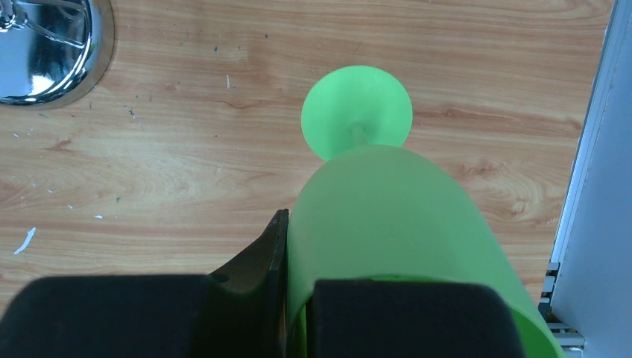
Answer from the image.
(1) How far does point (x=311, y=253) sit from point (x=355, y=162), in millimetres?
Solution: 42 mm
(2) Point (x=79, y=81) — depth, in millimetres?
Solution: 259 mm
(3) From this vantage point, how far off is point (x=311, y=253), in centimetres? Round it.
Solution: 8 cm
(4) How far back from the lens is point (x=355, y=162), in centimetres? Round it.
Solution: 11 cm
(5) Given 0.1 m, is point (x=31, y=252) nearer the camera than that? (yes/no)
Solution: No
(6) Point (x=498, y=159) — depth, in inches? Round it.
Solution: 13 in
